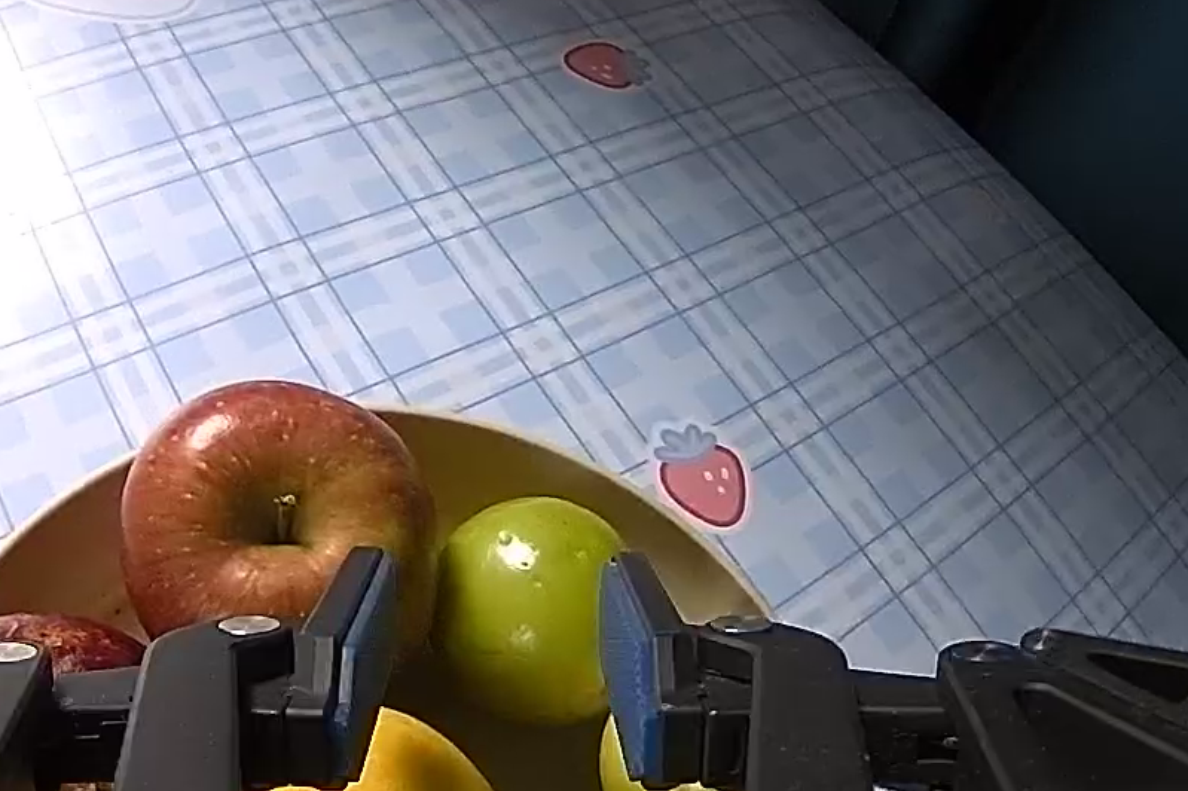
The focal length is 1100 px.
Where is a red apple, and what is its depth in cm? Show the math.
Location: (244, 503)
Edge pixels: (121, 504), (431, 521)
Apparent size = sqrt((431 - 121)^2 + (521 - 504)^2) = 310 px
Real size ≈ 5.3 cm
Distance from the camera = focal length * real size / apparent size = 1100 * 5.3 / 310 = 18.8 cm
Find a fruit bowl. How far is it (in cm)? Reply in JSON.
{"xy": [54, 564], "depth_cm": 18.7}
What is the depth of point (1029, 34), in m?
0.426
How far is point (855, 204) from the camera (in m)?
0.342
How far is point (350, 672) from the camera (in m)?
0.102
